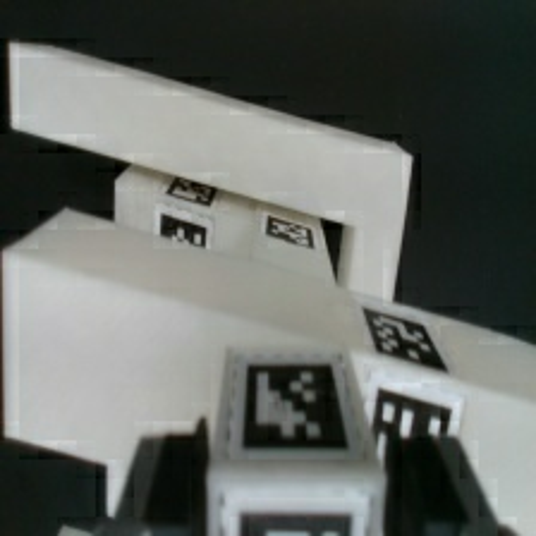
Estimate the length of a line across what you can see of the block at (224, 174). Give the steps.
True size ≈ 17.4 cm
Edges: (10, 113), (404, 226)
Apparent size = √((404 − 10)² + (226 − 113)²) = 410 px
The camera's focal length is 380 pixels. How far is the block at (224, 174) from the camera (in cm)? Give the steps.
Distance = focal length × true size ÷ apparent size = 380 × 17.4 ÷ 410 = 16.1 cm
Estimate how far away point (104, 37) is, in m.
0.185
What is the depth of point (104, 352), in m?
0.101
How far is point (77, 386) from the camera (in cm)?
10.2
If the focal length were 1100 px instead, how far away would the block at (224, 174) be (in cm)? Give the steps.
Distance = focal length × true size ÷ apparent size = 1100 × 17.4 ÷ 410 = 46.7 cm
